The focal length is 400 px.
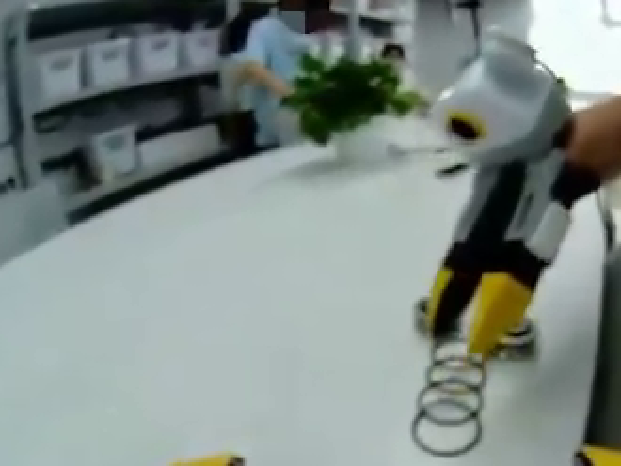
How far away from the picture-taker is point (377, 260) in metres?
0.466

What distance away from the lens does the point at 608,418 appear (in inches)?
7.99

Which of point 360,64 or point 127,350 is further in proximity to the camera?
point 360,64

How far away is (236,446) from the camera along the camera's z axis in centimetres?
23.4

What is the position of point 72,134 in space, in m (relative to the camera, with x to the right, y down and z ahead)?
(-1.600, -0.669, 2.257)

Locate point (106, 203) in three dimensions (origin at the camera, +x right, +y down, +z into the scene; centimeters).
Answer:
(-133.0, -21.2, 234.9)

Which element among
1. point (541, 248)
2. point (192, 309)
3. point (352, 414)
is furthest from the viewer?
point (192, 309)

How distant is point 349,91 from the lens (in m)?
0.933

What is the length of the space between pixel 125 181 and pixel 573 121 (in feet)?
7.803

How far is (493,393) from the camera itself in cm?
23.3

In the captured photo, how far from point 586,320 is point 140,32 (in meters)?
2.943

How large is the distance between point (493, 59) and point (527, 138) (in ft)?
0.171

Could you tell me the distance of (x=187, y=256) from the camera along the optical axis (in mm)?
586

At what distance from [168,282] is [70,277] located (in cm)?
25.5

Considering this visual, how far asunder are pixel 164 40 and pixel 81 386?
230.2 centimetres

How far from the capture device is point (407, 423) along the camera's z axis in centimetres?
22.6

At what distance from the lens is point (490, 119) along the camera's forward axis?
21.5 cm

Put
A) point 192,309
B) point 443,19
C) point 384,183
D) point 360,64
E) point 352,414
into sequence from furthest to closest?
point 443,19, point 360,64, point 384,183, point 192,309, point 352,414

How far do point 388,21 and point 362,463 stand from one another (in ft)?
15.685

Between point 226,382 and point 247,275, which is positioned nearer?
point 226,382

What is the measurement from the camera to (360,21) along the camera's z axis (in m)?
3.776

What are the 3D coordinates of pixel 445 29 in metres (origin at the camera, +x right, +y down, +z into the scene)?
(1.652, -2.821, 4.721)

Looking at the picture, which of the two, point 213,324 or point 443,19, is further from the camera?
point 443,19
